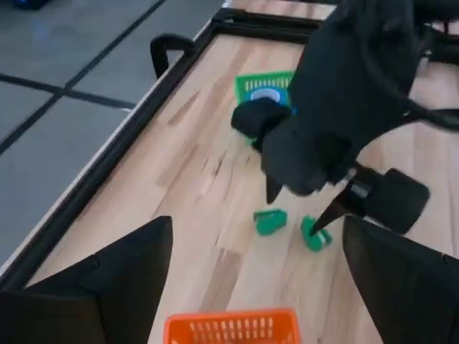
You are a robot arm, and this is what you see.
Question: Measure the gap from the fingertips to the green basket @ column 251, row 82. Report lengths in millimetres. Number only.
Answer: 408

